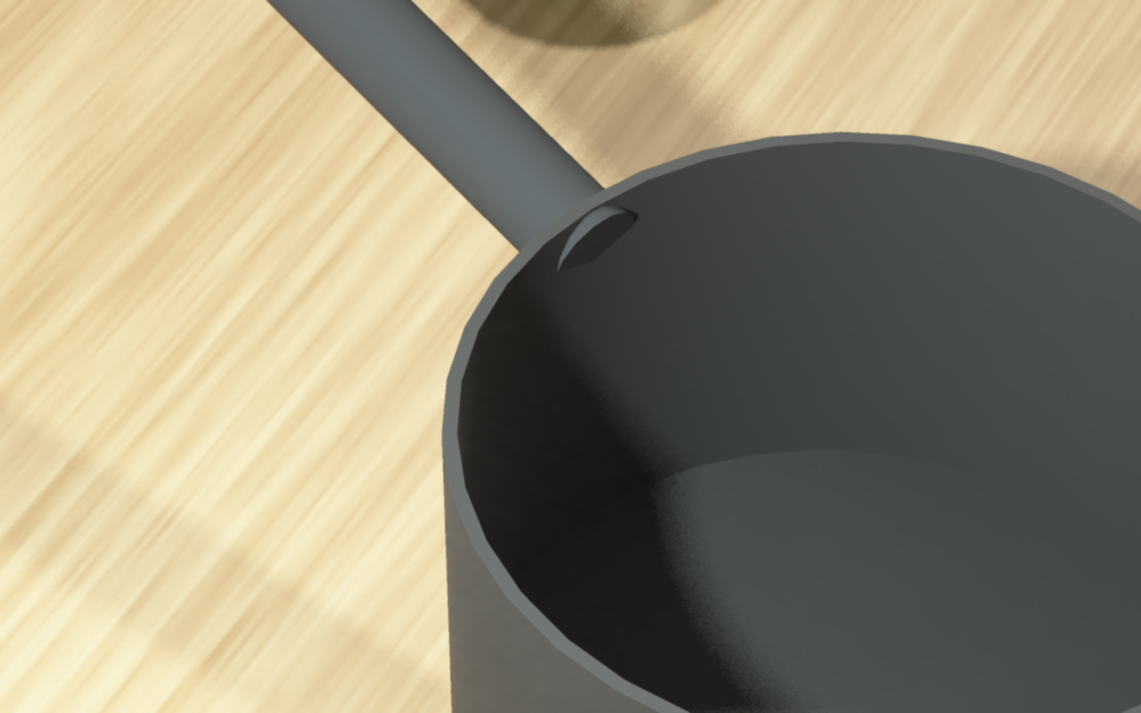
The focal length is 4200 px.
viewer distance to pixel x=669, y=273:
886 mm.
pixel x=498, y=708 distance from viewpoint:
813 mm.
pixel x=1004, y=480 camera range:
930 mm.
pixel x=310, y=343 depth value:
962 mm.
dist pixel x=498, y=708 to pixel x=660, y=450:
124 mm.
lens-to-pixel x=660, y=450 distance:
923 mm.
